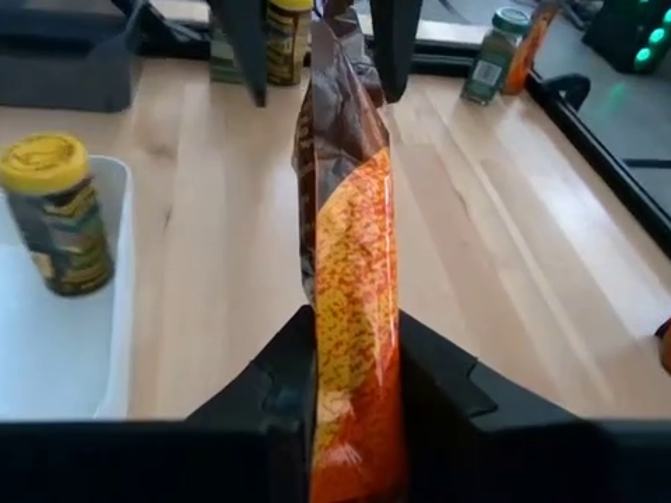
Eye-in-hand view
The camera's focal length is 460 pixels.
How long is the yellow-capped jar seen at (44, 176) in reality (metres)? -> 0.114
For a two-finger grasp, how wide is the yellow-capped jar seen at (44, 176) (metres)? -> 0.049
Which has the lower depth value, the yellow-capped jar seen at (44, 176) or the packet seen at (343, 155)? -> packet
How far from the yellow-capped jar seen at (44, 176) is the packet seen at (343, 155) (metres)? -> 0.221
